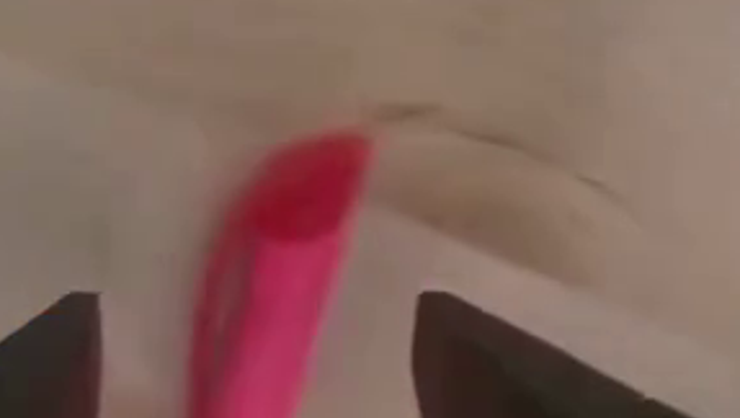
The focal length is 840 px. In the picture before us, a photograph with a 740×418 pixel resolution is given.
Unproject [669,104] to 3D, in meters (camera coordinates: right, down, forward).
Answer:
(0.037, -0.013, 0.115)

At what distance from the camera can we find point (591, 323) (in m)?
0.127

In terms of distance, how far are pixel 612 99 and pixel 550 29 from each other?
0.013 meters

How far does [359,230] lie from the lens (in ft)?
0.377

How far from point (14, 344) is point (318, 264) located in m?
0.040

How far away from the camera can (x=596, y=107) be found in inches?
4.47

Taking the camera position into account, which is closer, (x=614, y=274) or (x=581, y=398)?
(x=581, y=398)

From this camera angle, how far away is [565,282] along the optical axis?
12.4 cm

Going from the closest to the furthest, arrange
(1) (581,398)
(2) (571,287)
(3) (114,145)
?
(1) (581,398) < (3) (114,145) < (2) (571,287)

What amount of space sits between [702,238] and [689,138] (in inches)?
0.60

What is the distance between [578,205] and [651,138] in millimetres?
12

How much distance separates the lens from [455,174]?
0.114m

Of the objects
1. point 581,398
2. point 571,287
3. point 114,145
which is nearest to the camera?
point 581,398

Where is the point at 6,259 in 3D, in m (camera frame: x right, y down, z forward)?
(-0.049, 0.007, 0.107)

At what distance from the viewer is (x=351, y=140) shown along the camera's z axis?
109 millimetres

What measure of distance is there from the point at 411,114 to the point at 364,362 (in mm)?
37

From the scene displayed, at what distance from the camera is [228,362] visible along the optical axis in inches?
4.52

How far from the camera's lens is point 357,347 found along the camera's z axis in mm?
122

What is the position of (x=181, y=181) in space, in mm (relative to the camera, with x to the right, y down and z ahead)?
(-25, -4, 107)

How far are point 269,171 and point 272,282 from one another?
0.047ft

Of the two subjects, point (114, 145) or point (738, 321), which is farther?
point (738, 321)

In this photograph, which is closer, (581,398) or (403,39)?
(581,398)

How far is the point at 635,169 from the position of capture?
0.388 ft
